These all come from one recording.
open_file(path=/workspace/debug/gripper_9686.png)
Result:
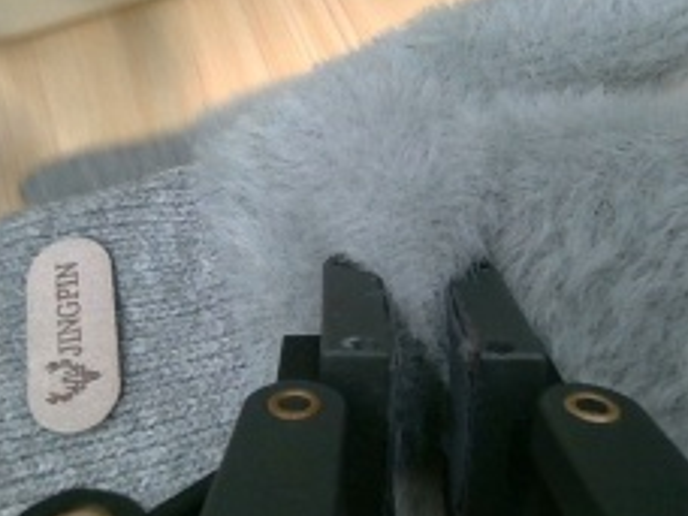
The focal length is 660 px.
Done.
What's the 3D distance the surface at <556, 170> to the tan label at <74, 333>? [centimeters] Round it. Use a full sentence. The actual distance between the surface at <556, 170> and the tan label at <74, 333> is close to 8 cm.
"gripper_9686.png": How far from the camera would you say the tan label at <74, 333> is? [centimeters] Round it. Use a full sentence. Relative to the camera, the tan label at <74, 333> sits at a depth of 10 cm.
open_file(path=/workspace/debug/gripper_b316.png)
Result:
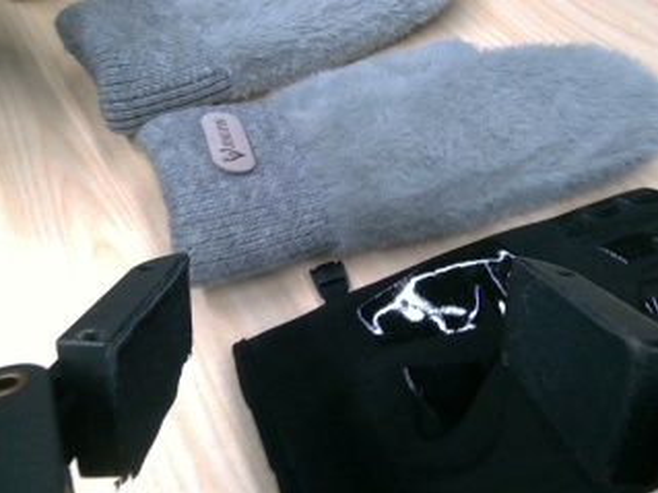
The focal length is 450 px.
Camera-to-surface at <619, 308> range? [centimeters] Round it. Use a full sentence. As far as I can tell, the surface at <619, 308> is 8 cm from the camera.
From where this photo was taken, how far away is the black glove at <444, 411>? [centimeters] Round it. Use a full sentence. The camera sees the black glove at <444, 411> at a depth of 15 cm.
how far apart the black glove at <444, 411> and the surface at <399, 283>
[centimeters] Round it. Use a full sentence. Going straight from the black glove at <444, 411> to the surface at <399, 283> covers 5 cm.
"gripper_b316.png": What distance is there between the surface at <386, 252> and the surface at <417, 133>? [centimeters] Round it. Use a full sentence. The straight-line distance between the surface at <386, 252> and the surface at <417, 133> is 5 cm.
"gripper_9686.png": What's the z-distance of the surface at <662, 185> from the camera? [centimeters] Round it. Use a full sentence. The camera is separated from the surface at <662, 185> by 11 cm.
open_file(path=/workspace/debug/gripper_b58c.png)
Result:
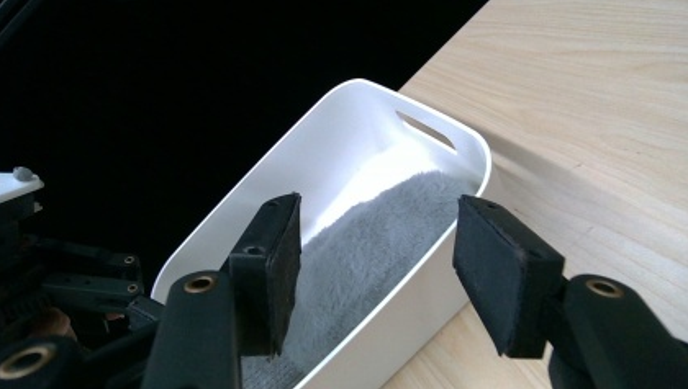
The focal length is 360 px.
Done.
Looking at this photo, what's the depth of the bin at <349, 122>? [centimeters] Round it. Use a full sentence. The bin at <349, 122> is at a depth of 34 cm.
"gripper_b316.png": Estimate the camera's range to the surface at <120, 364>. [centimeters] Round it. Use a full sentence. The surface at <120, 364> is at a depth of 6 cm.
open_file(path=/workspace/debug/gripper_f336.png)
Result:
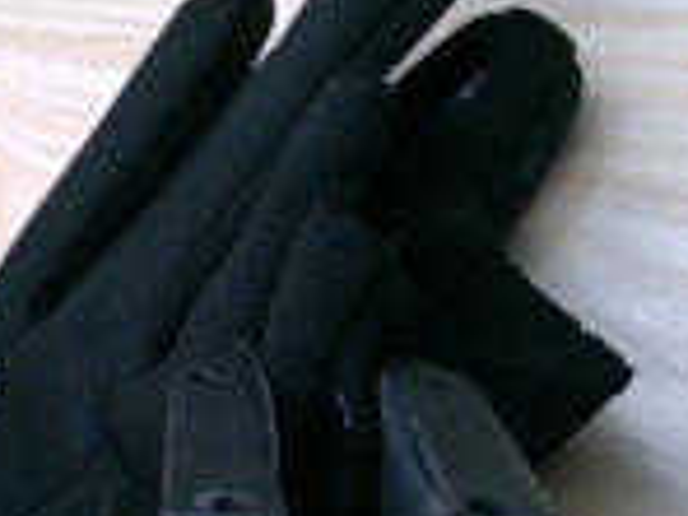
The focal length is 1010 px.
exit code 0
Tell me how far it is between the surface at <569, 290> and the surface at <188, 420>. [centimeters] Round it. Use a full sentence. The distance of the surface at <569, 290> from the surface at <188, 420> is about 8 cm.
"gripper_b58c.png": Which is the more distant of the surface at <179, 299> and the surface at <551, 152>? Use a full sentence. When the surface at <179, 299> and the surface at <551, 152> are compared by camera distance, the farther is the surface at <551, 152>.
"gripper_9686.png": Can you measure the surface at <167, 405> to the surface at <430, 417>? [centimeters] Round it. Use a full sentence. The actual distance between the surface at <167, 405> and the surface at <430, 417> is close to 4 cm.
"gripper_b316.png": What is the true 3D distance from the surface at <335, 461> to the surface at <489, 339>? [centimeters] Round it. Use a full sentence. The surface at <335, 461> and the surface at <489, 339> sit about 7 cm from each other.
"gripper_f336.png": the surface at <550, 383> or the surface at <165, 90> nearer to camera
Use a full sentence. Between the surface at <550, 383> and the surface at <165, 90>, the one closer to the camera is the surface at <550, 383>.
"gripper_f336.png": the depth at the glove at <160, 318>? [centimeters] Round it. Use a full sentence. From where the picture was taken, the glove at <160, 318> is about 12 cm away.
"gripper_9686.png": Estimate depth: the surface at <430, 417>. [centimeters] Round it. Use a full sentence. The range from the camera to the surface at <430, 417> is 9 cm.
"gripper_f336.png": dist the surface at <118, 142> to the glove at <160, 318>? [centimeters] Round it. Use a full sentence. The surface at <118, 142> and the glove at <160, 318> sit about 3 cm from each other.
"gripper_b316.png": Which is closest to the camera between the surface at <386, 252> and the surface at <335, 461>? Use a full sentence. Of the two, the surface at <386, 252> and the surface at <335, 461>, the one nearest the camera is the surface at <335, 461>.
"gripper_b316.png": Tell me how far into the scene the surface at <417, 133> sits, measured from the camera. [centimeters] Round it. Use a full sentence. The surface at <417, 133> lies at roughly 18 cm from the camera.
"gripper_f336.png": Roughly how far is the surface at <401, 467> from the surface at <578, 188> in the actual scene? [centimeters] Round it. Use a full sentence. As the crow flies, the surface at <401, 467> to the surface at <578, 188> is 8 cm.
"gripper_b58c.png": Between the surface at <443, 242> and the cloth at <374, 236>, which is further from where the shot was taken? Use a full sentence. Between the cloth at <374, 236> and the surface at <443, 242>, the one lying at greater depth is the cloth at <374, 236>.
